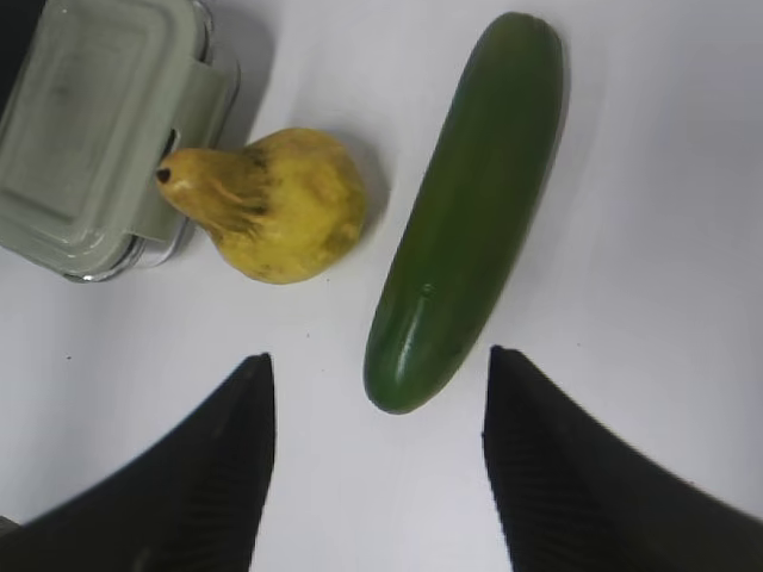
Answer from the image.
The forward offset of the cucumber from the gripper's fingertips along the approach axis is 0.12 m.
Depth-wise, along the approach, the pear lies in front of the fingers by 0.13 m.
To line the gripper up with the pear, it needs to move 0.04 m to the left.
